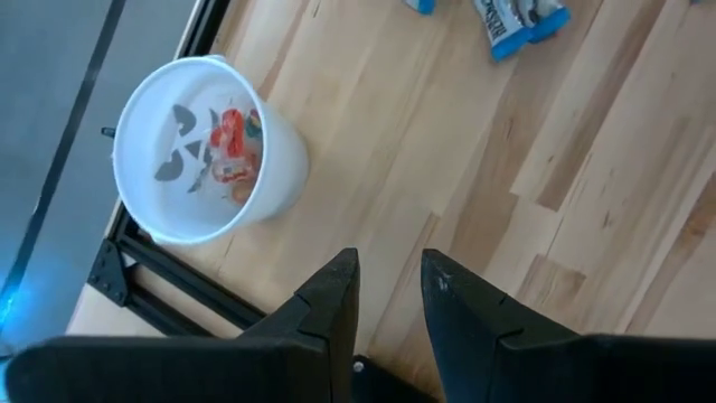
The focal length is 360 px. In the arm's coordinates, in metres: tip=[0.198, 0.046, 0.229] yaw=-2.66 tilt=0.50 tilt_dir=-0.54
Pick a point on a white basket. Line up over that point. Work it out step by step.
White basket: at (203, 151)
Spot straight below the gripper: (443, 243)
Error right in the image ≈ -0.242 m
Error up in the image ≈ 0.095 m
Image right, in the arm's axes = (cos(yaw), sin(yaw)) = (cos(-2.66), sin(-2.66)) = (-0.886, -0.463)
Image up, in the arm's axes = (-sin(yaw), cos(yaw)) = (0.463, -0.886)
Move = error right × image right + error up × image up = -0.242 × (-0.886, -0.463) + 0.095 × (0.463, -0.886) = (0.258, 0.028) m
New position = tip + move = (0.198, 0.046) + (0.258, 0.028) = (0.456, 0.074) m
Distance to move = √(0.258² + 0.028²) = 0.260 m
Lined up already (within 0.02 m)? 0.260 ≥ 0.02, so no
